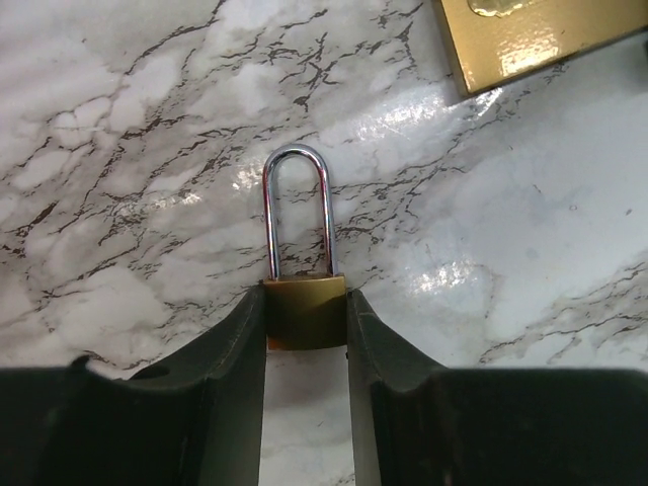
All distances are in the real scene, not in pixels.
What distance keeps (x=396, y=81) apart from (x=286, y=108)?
0.04 meters

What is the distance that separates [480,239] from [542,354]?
5.5cm

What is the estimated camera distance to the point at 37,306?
155mm

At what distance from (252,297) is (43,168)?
0.311ft

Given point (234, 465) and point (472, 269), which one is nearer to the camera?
point (234, 465)

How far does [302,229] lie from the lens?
0.15 meters

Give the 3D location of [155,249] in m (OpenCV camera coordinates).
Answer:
(-0.065, 0.001, 0.150)

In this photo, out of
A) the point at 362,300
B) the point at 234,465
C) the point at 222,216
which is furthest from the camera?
the point at 222,216

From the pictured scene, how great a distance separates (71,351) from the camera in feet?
0.52

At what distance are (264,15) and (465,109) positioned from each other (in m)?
0.08

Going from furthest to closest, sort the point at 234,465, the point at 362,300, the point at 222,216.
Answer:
the point at 222,216 > the point at 362,300 > the point at 234,465

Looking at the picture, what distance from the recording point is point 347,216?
148mm

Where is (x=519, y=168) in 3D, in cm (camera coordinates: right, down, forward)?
(7.1, -2.9, 14.5)

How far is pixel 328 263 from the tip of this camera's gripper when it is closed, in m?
0.01

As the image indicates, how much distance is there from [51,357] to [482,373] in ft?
0.59

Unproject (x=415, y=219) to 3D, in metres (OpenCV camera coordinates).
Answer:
(0.033, -0.011, 0.148)

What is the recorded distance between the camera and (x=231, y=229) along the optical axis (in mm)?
149

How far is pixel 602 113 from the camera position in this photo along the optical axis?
14.1 centimetres

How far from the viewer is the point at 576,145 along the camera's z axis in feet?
0.47

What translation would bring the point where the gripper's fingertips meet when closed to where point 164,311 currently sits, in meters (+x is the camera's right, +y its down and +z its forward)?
(-0.057, 0.006, 0.006)

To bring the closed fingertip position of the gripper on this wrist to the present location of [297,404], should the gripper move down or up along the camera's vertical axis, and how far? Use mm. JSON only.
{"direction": "down", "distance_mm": 45}

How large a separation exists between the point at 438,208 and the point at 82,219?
13.4 centimetres

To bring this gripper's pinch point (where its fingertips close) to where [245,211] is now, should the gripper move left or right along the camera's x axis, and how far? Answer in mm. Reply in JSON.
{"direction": "left", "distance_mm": 24}

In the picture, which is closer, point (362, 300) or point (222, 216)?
point (362, 300)

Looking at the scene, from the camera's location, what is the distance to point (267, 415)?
83 millimetres

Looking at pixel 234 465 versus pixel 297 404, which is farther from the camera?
pixel 297 404

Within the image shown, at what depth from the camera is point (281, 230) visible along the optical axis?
149mm
